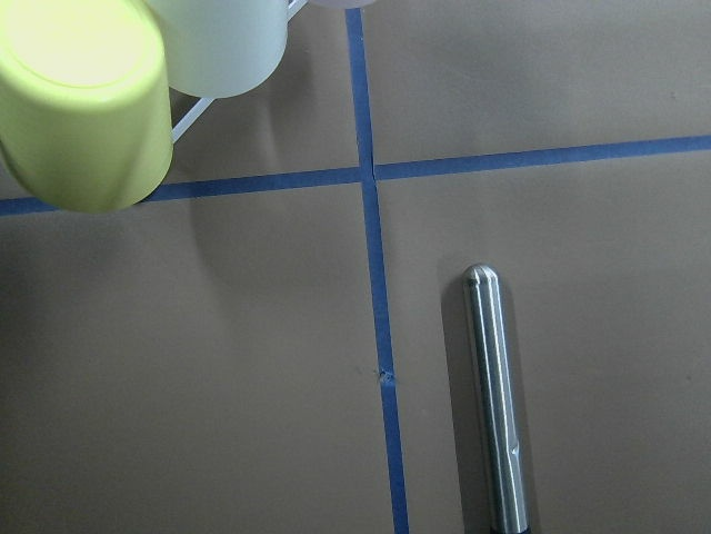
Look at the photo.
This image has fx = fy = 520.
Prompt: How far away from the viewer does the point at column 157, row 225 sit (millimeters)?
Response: 325

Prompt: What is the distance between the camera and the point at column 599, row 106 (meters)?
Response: 0.334

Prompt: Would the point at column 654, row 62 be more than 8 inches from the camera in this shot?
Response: yes

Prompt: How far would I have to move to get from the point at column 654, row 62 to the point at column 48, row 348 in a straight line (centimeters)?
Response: 43.0

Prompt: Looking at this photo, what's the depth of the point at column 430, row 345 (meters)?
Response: 0.339

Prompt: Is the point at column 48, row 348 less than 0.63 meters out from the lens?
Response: yes

